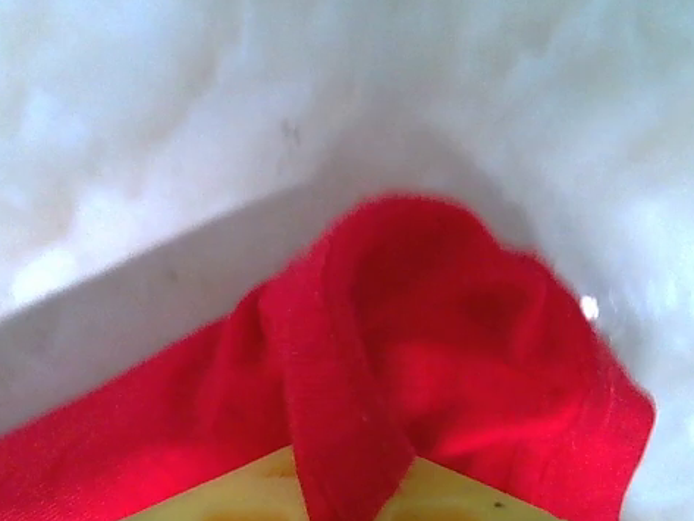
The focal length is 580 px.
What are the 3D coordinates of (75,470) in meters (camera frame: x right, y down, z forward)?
(-0.059, 0.046, 0.125)

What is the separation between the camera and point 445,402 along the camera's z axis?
0.351 feet

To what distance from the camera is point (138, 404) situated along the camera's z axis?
0.123 m

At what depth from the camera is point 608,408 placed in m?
0.114

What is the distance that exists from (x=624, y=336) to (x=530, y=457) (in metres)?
0.032

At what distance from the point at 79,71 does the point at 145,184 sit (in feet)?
0.077

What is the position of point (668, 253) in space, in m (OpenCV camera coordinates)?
(0.063, -0.001, 0.113)

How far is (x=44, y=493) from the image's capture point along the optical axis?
12.6 centimetres

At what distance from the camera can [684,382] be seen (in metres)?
0.124

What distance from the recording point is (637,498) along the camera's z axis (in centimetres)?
13.6

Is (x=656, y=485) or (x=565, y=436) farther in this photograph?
(x=656, y=485)

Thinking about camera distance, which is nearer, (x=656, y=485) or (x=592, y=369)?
(x=592, y=369)

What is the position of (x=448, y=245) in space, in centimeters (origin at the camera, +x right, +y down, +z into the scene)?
(1.9, -0.3, 10.8)

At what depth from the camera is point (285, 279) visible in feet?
0.352

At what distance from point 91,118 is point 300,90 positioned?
0.131ft

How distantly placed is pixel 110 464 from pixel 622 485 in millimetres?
110

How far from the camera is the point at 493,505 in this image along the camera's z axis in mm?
70

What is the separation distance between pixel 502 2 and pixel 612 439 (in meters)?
0.087

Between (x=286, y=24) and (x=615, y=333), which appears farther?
(x=615, y=333)

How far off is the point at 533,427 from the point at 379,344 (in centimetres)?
3.4

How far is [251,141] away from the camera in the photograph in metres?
0.108
